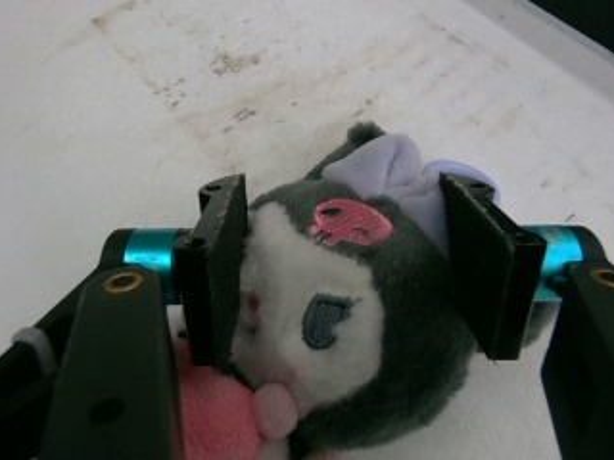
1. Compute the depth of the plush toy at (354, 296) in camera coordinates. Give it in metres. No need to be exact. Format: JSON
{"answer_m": 0.08}
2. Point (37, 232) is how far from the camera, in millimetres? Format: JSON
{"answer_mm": 148}
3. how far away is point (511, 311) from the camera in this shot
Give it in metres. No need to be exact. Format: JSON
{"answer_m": 0.08}
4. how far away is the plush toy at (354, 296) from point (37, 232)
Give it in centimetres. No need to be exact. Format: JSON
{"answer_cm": 12}
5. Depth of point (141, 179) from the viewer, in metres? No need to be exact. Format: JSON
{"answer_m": 0.16}
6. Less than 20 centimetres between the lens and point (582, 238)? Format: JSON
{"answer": true}
